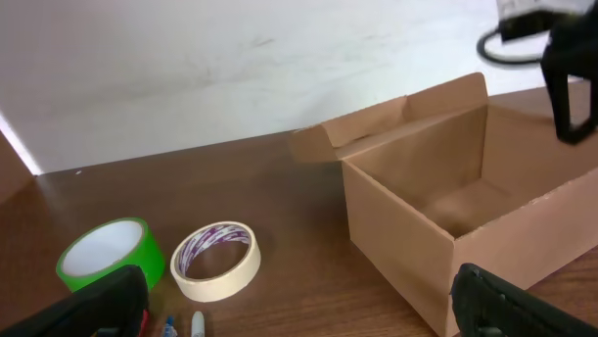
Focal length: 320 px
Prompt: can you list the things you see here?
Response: there's an open cardboard box, a green roll, a cream roll of tape, a few partly hidden small items, and some black gripper parts on a brown table.

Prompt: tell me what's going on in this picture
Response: a robot gripper's view of a brown tabletop by a white wall, with an open box on the right and a couple of rolls on the left.

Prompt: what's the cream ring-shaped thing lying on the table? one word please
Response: tape

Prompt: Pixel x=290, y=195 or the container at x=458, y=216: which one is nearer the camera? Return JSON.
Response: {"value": "container at x=458, y=216"}

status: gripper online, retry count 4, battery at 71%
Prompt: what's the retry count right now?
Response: it's 4

